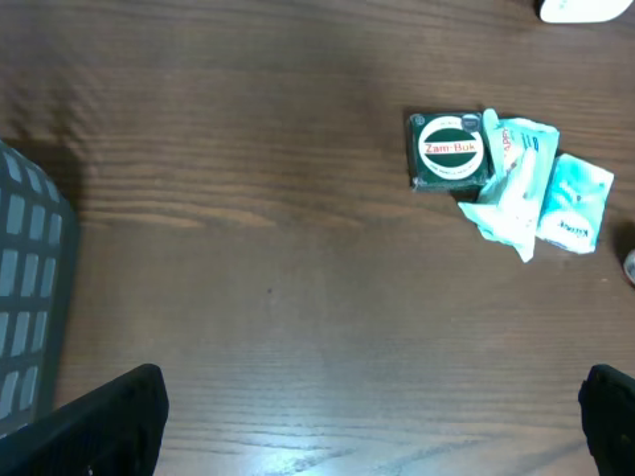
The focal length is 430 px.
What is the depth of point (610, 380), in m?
0.085
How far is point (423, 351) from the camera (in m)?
0.359
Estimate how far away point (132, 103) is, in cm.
36.7
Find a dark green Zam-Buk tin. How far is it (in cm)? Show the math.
Pixel: (450, 159)
Edges: (449, 114), (450, 190)
Apparent span = √((450 − 449)² + (190 − 114)²) = 76 px
Physical span ≈ 6.5 cm
Depth = focal length × physical span ÷ apparent span = 430 × 6.5 ÷ 76 = 36.8 cm
